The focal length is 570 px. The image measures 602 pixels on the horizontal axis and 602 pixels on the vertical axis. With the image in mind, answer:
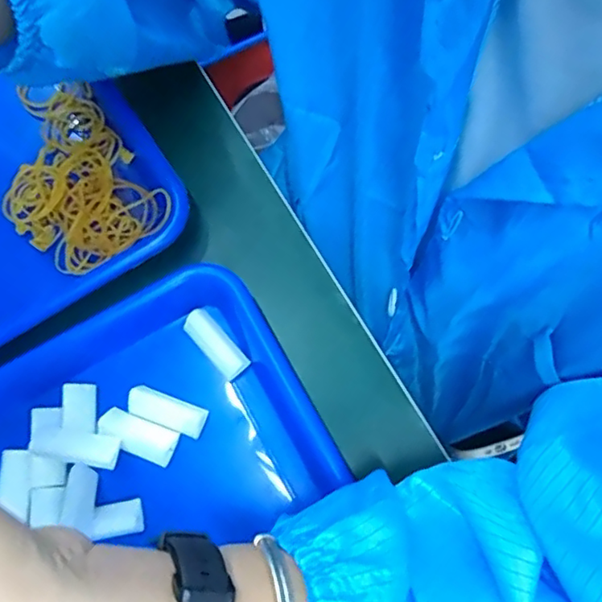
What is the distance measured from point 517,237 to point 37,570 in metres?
0.227

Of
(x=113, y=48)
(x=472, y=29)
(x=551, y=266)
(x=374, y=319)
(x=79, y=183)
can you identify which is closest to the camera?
(x=472, y=29)

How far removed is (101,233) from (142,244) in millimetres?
35

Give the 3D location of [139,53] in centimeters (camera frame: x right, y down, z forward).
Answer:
(-9.1, -14.0, 32.2)

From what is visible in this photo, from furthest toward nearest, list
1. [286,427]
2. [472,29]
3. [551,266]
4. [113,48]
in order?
[286,427]
[113,48]
[551,266]
[472,29]

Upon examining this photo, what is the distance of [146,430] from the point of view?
33.8 centimetres

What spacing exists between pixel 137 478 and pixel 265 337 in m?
0.112

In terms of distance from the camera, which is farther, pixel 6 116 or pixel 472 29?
pixel 6 116

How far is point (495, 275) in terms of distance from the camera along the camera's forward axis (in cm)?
28.7

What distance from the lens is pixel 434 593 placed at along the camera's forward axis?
0.225 meters

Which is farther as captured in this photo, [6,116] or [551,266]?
[6,116]

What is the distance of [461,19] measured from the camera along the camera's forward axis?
0.222 metres

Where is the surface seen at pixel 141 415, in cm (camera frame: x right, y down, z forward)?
(-9.6, 6.9, 34.1)

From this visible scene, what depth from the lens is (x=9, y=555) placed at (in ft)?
0.550

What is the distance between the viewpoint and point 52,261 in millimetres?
375

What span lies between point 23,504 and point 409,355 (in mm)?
264

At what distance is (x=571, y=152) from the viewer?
0.720 ft

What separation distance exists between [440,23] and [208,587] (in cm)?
23.0

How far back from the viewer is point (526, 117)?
24.2cm

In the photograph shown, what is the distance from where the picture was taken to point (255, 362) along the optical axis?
0.351 m

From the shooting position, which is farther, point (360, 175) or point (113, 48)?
point (360, 175)

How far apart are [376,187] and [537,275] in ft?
0.392

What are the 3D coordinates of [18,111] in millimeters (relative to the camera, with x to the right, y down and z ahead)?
(-202, -135, 408)
